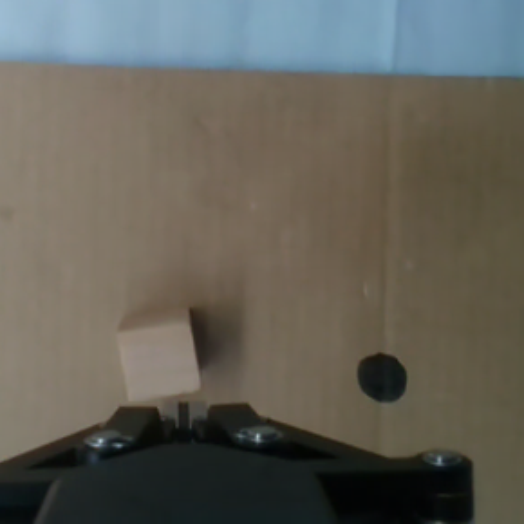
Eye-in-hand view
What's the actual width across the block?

31 millimeters.

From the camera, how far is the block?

343 millimeters.

